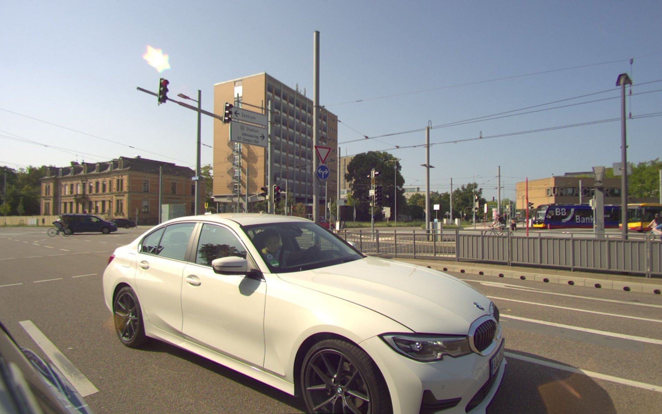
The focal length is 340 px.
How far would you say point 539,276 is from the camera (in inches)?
334

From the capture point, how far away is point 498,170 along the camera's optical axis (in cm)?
3904

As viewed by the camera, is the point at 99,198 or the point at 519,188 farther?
the point at 99,198

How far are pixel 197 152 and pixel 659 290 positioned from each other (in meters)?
20.9

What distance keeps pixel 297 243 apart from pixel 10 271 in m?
9.38

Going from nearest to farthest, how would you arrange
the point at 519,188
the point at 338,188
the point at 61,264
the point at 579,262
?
the point at 579,262 < the point at 61,264 < the point at 338,188 < the point at 519,188

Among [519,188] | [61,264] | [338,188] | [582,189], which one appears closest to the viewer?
[61,264]

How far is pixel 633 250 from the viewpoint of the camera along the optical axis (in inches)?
308

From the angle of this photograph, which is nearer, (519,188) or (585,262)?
(585,262)

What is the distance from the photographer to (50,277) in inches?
323

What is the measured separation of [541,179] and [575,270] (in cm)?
5545

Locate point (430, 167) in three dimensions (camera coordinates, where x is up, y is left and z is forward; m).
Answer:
(2.45, -6.89, 22.57)

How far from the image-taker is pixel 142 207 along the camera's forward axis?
72.3m

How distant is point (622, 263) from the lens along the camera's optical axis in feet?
26.1

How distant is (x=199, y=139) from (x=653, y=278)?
2099 cm

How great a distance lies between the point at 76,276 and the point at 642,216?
4671cm

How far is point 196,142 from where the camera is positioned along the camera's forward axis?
2103cm

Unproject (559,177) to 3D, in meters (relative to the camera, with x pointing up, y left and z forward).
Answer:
(4.19, -36.08, 53.04)

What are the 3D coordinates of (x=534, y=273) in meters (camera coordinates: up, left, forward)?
(-1.68, -5.36, 8.83)

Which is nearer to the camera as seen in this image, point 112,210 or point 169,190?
point 112,210

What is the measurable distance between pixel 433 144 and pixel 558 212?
37.8 metres

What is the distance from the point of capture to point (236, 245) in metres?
4.64

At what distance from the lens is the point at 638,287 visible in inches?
288
